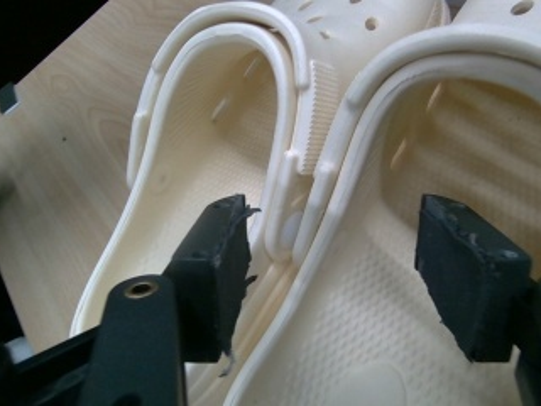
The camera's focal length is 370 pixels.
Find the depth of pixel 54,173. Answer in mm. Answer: 314 millimetres
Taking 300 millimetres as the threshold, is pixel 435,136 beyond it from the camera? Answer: Nope
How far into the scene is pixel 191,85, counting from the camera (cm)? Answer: 16.6 centimetres
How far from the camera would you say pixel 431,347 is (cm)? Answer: 14.3 centimetres
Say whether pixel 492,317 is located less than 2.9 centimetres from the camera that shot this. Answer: Nope
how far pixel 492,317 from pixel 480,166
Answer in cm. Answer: 12.2 centimetres
